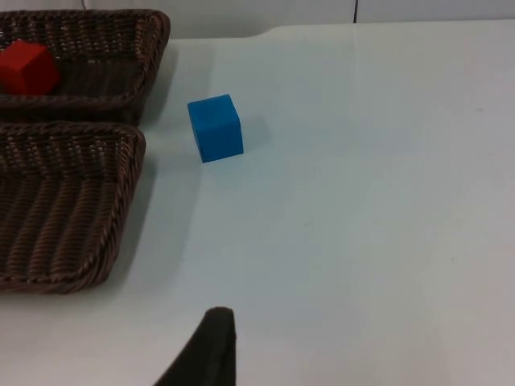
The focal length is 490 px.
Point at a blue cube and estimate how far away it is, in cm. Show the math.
Position in the image: (213, 116)
Endpoints: (210, 99), (224, 157)
Apparent size = sqrt((224 - 210)^2 + (157 - 99)^2) = 60 px
Real size ≈ 6.5 cm
Depth = focal length * real size / apparent size = 490 * 6.5 / 60 = 53.1 cm
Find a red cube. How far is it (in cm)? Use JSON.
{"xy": [29, 72], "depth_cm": 58.6}
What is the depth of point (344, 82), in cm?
63.2
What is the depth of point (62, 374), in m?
0.404
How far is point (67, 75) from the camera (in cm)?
64.8
